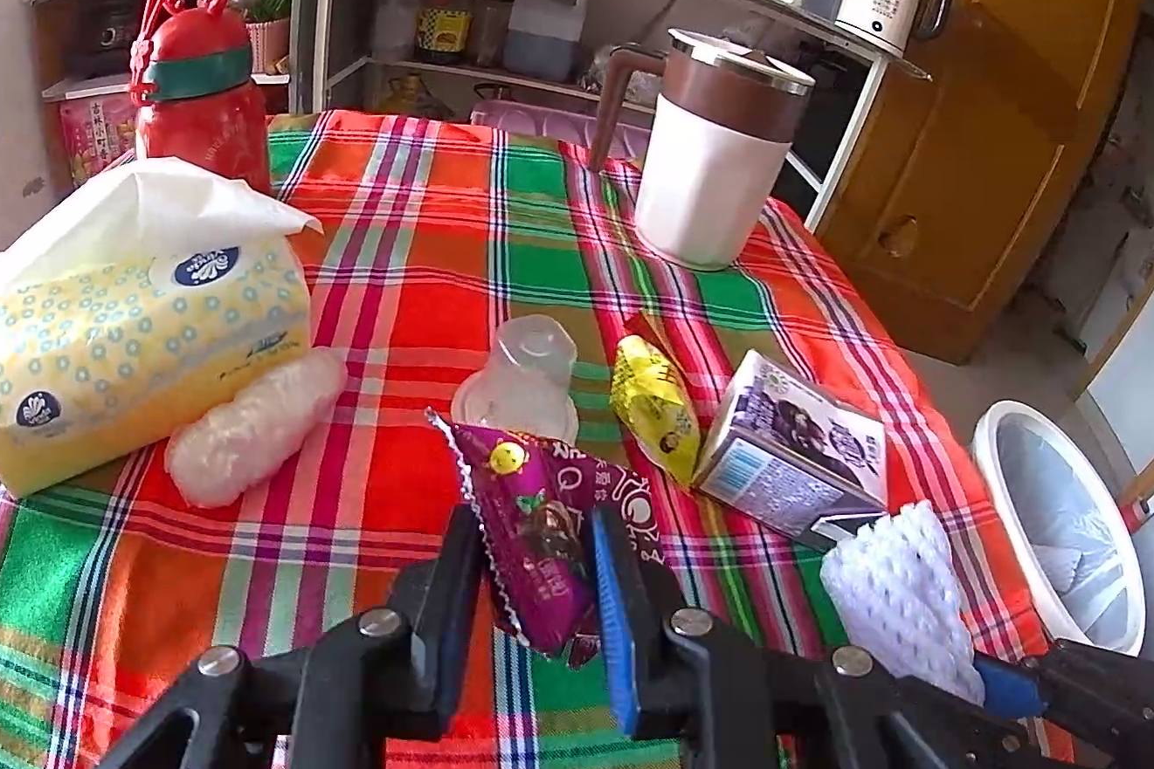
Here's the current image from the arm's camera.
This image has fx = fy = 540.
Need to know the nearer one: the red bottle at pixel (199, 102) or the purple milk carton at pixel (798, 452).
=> Should be the purple milk carton.
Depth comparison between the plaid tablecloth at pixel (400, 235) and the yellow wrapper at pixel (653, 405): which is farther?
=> Farther: the plaid tablecloth
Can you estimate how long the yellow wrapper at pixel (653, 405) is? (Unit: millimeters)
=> My estimate is 51 mm.
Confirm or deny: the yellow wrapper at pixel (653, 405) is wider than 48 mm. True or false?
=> false
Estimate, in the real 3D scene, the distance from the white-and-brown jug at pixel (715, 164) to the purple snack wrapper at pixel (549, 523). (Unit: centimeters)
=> Estimated: 23.7 cm.
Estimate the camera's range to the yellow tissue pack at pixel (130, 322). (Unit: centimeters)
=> It's roughly 13.1 cm from the lens.
